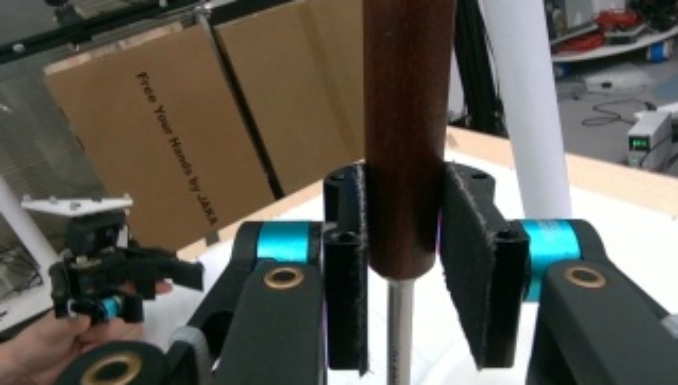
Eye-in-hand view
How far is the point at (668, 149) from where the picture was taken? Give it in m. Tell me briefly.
I'd say 1.51 m.
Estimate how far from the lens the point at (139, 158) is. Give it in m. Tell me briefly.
It's 1.97 m away.
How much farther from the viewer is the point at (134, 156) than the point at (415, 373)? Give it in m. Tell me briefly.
Looks like 1.63 m.
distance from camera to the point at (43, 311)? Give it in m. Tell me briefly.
It's 2.09 m away.
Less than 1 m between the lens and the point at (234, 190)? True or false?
False
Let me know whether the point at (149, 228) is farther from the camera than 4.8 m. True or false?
False
